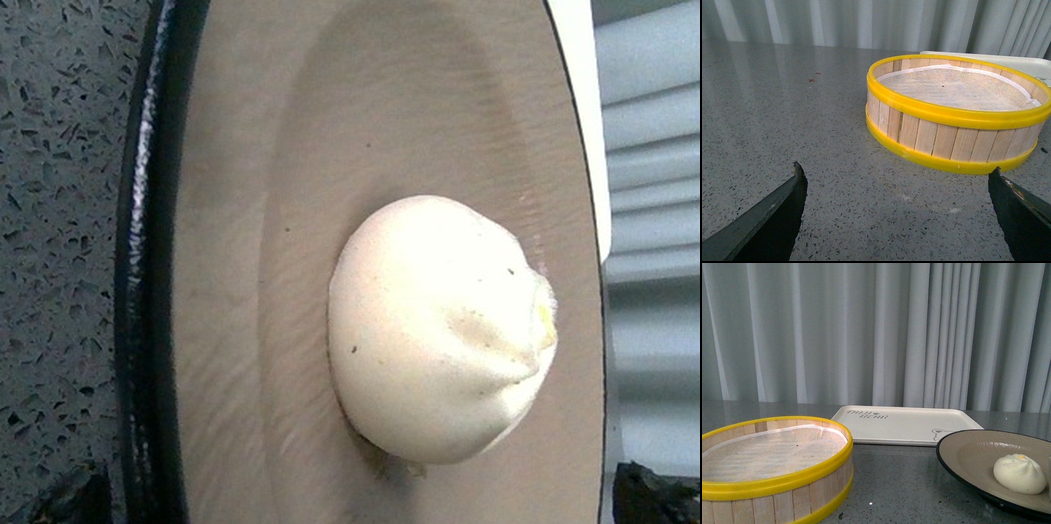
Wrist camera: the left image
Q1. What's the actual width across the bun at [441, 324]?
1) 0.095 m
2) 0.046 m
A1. 2)

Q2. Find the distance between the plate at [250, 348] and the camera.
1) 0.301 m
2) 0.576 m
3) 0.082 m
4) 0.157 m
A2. 3)

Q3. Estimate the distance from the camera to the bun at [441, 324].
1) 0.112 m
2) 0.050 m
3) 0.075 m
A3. 1)

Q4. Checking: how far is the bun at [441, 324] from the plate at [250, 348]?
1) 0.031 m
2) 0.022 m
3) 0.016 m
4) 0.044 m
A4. 4)

